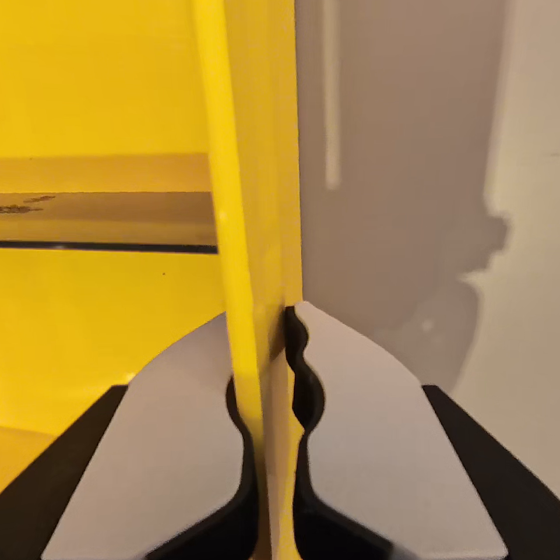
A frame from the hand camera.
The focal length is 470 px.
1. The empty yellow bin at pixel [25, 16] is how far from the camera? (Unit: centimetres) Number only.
17.4
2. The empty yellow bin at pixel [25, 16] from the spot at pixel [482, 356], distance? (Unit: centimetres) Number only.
20.3
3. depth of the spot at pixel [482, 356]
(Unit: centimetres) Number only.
17.5
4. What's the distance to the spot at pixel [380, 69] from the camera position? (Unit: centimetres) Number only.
15.5
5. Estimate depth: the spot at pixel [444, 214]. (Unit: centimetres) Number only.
16.4
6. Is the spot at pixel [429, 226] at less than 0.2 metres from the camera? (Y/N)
Y
